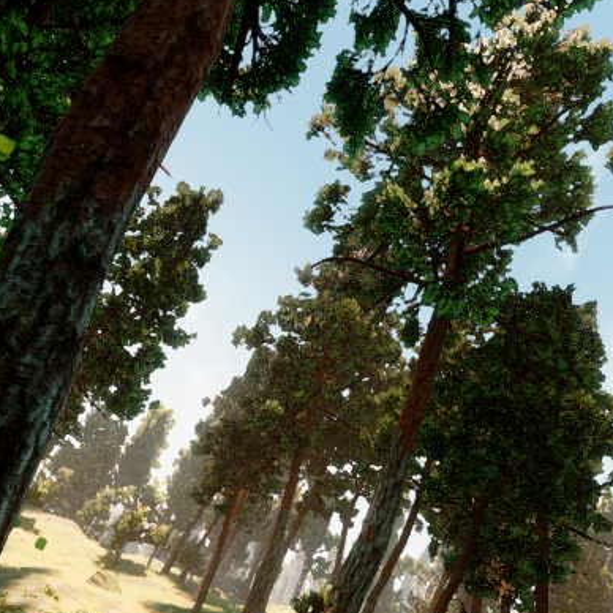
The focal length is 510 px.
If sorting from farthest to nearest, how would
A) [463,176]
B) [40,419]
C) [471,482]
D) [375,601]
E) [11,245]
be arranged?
[375,601] > [471,482] > [463,176] > [11,245] > [40,419]

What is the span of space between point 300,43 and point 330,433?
137ft

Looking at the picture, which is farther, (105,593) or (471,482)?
(105,593)

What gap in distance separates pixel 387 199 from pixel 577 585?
70.7 metres

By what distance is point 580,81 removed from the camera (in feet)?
70.0

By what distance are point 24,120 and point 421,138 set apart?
331 inches

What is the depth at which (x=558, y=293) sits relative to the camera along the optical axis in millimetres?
27416

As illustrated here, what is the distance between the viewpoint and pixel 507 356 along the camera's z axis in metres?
24.9

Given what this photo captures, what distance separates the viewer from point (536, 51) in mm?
22688

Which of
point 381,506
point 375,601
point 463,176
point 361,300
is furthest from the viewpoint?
point 361,300

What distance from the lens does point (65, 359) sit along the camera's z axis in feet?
9.28

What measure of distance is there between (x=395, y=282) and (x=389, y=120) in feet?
27.4

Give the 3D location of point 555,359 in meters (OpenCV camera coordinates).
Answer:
(11.90, 2.75, 25.05)

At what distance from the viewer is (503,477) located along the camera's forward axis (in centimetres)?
2139

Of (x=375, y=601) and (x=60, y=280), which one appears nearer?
(x=60, y=280)

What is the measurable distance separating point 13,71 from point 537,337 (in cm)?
2276

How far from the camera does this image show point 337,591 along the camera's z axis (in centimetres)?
1556

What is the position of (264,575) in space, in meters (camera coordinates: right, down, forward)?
(-3.20, 20.74, 35.98)

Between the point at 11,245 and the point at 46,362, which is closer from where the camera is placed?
the point at 46,362

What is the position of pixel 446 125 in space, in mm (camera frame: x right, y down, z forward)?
(3181, -4036, 12742)

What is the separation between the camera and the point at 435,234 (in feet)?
62.3

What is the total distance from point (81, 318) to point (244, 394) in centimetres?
7090

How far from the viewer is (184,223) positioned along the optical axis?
1355 inches
